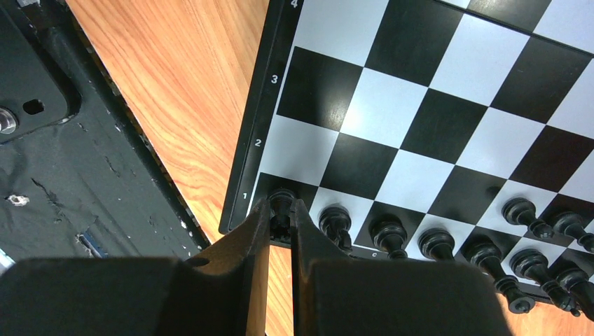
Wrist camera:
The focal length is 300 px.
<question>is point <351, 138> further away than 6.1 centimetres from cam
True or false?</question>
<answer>true</answer>
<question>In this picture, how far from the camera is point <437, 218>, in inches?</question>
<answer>6.6 inches</answer>
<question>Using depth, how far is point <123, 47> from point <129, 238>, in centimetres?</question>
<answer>11.8 centimetres</answer>
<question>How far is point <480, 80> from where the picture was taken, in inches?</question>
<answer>5.3 inches</answer>
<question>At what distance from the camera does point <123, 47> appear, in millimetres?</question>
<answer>142 millimetres</answer>
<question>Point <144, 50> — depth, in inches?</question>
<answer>5.6 inches</answer>
